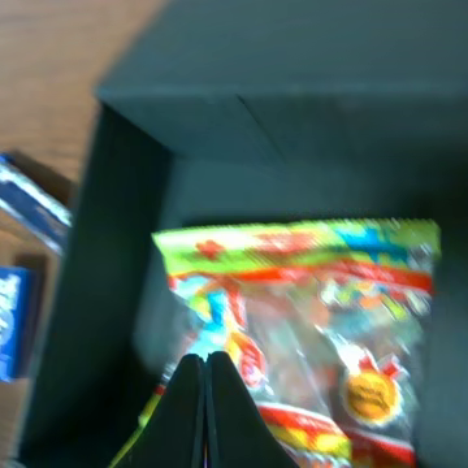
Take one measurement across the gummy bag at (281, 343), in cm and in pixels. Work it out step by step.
Actual size ≈ 12.1 cm
Edges: (183, 343), (421, 343)
Size in the image = 421 - 183 = 238 px
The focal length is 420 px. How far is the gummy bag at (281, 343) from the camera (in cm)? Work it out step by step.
Depth = focal length × actual size / size in the image = 420 × 12.1 / 238 = 21.4 cm
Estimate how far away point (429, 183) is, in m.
0.205
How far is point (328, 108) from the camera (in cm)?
17.0
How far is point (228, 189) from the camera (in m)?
0.254
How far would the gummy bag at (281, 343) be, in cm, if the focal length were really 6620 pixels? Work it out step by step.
Depth = focal length × actual size / size in the image = 6620 × 12.1 / 238 = 336.6 cm
